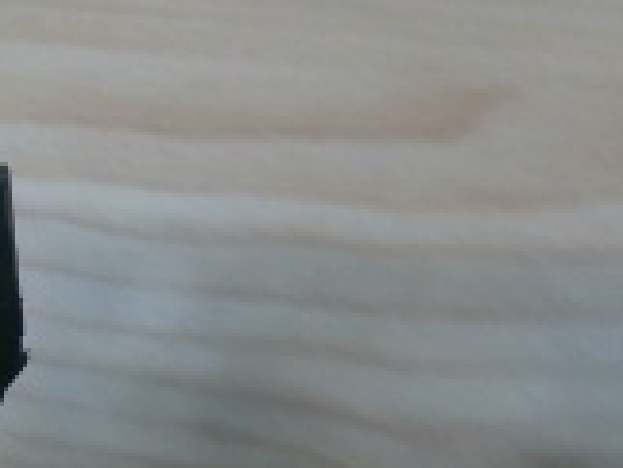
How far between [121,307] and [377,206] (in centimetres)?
4.4

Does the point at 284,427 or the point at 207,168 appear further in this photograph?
the point at 207,168

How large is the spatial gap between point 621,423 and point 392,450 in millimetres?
33

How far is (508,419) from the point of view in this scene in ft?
0.401

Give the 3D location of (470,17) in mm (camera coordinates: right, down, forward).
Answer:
(31, -43, 164)

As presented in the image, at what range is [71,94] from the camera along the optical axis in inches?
6.02

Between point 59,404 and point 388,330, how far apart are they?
0.163 feet

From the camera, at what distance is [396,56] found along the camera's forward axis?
0.159m

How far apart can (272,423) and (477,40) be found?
3.30 inches

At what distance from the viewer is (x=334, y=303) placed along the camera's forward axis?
0.432ft

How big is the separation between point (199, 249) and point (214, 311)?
11mm

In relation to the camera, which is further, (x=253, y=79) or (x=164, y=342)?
(x=253, y=79)

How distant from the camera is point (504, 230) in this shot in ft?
0.454

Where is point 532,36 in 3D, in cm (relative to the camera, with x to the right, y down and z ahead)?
(4.2, -3.8, 16.1)

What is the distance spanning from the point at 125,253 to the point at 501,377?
0.201ft

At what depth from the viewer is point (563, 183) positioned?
0.471ft

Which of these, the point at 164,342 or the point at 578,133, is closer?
the point at 164,342

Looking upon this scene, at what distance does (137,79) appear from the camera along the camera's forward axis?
0.155 meters

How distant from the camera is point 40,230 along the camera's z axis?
0.452 ft

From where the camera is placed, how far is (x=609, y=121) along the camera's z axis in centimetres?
15.0

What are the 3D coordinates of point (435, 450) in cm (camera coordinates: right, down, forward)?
(1.7, 3.0, 12.0)
